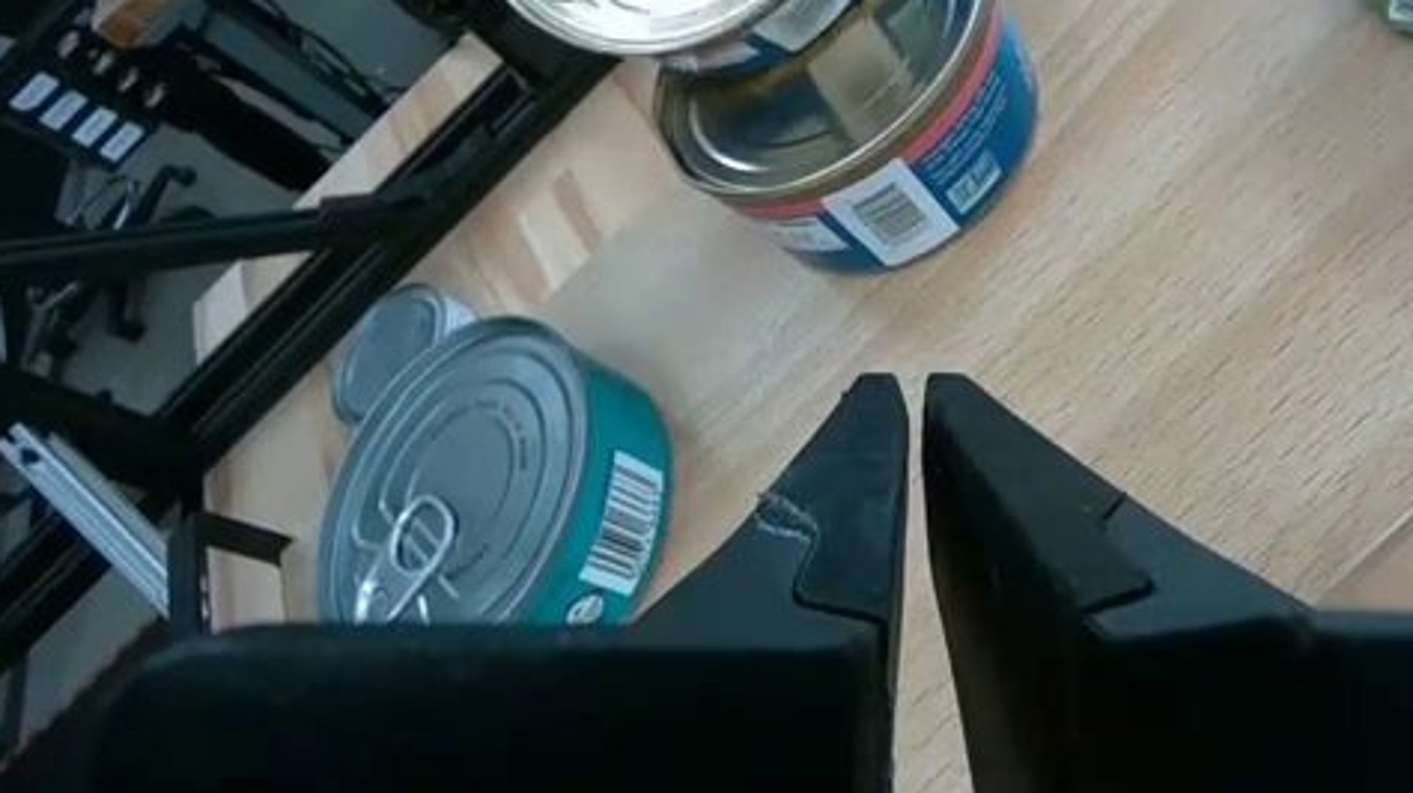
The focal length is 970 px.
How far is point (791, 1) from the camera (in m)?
0.18
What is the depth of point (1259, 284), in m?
0.19
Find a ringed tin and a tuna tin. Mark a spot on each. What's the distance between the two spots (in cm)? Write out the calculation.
Ringed tin: pixel (499, 493), depth ≈ 21.9 cm
Tuna tin: pixel (857, 147), depth ≈ 19.6 cm
Offset across the image ≈ 11.0 cm
Depth offset = 21.9 - 19.6 = 2.3 cm
Straight-line distance = sqrt(offset across the image^2 + depth offset^2) = sqrt(11.0^2 + 2.3^2) = 11.2 cm
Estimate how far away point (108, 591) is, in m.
0.62
